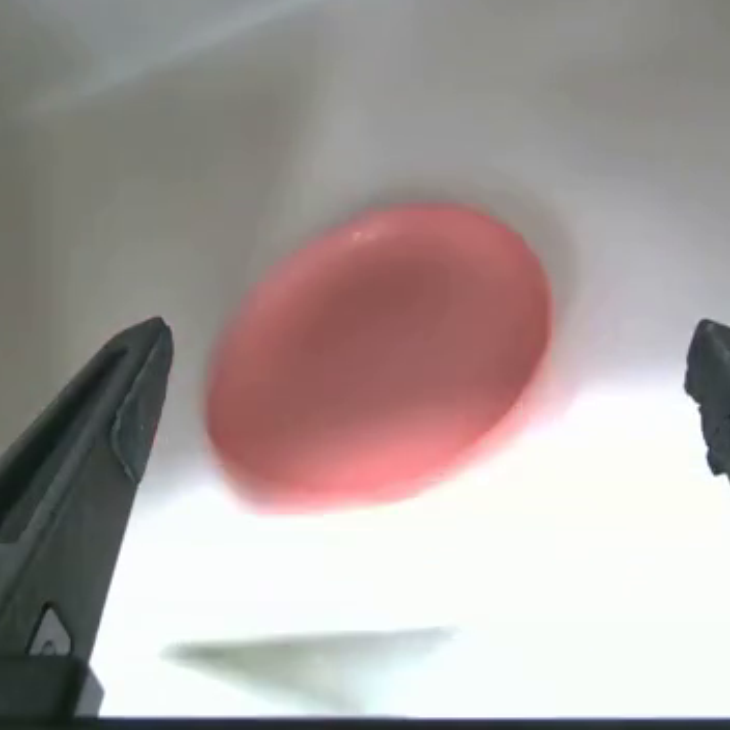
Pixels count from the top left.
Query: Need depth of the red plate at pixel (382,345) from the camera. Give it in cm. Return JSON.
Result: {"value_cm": 29.6}
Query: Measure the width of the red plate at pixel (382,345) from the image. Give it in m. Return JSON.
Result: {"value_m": 0.163}
